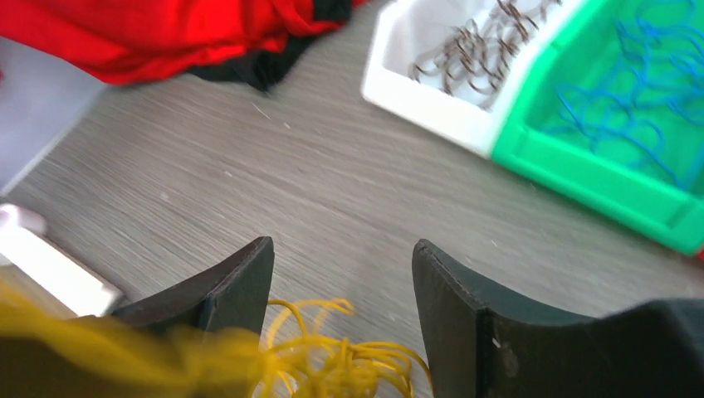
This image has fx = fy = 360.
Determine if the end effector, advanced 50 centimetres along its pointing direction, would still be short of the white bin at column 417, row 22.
no

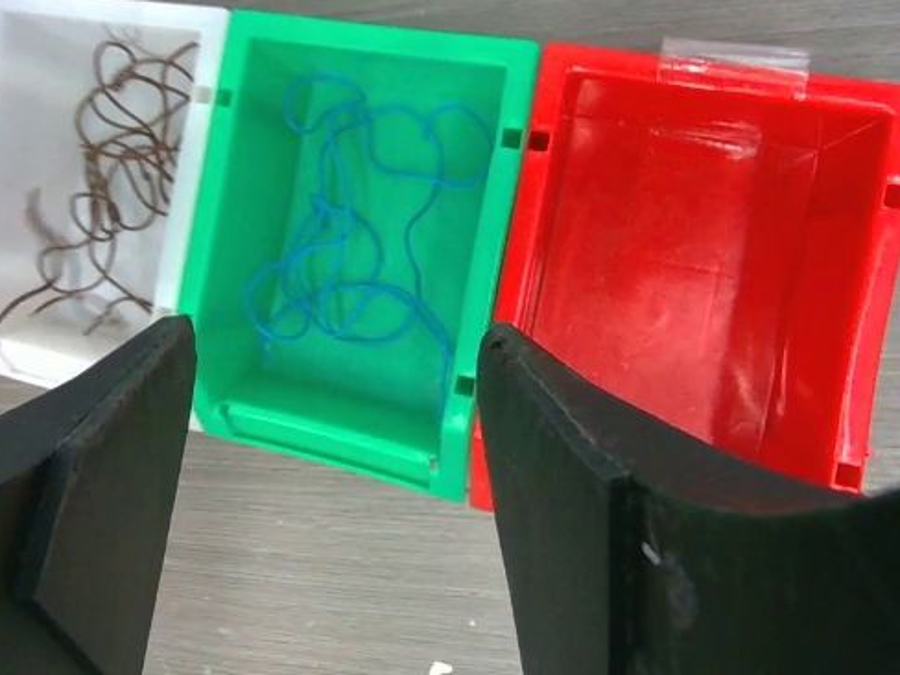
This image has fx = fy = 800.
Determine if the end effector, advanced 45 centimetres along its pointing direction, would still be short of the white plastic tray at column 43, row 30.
no

